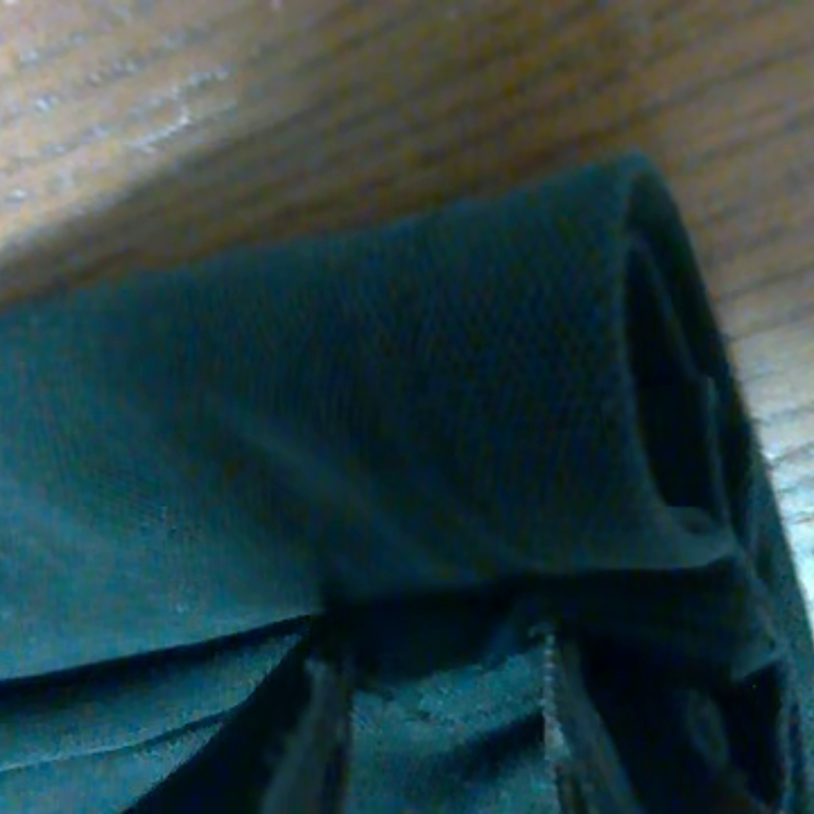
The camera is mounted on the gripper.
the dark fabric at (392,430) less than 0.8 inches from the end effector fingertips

No

